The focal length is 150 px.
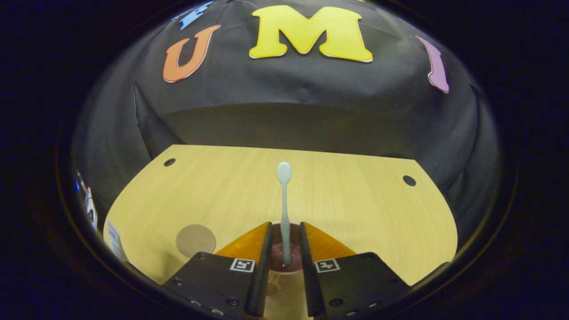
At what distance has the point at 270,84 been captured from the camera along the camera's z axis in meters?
0.356

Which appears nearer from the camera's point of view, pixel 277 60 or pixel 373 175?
pixel 277 60

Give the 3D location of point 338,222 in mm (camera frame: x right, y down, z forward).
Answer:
(108, 136, 253)

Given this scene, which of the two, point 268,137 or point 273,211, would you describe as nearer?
point 273,211

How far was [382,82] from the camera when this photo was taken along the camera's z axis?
270mm

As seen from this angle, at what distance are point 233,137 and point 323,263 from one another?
1.732 feet

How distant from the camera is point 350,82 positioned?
304 millimetres

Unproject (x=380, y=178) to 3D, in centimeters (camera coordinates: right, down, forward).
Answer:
(28.3, 5.1, 35.7)

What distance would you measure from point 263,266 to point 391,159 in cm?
56.4

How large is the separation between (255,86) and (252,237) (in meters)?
0.428

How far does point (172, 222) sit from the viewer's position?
0.226 m

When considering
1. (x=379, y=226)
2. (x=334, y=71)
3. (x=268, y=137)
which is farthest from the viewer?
(x=268, y=137)

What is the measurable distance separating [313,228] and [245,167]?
1.127 feet

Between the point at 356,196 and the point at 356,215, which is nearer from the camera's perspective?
the point at 356,215

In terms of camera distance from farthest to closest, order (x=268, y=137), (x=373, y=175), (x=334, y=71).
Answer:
(x=268, y=137) > (x=373, y=175) > (x=334, y=71)

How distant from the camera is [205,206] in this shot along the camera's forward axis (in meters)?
0.286

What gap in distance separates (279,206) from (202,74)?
1.793 ft

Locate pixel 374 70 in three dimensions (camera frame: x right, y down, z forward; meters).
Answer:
(0.249, -0.295, 0.257)

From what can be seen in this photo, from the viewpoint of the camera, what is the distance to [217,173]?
1.310ft

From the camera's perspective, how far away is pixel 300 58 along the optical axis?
0.964 feet

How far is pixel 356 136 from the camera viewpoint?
1.363 ft

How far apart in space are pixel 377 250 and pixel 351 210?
0.400 ft

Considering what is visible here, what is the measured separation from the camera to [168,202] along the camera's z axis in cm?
27.5
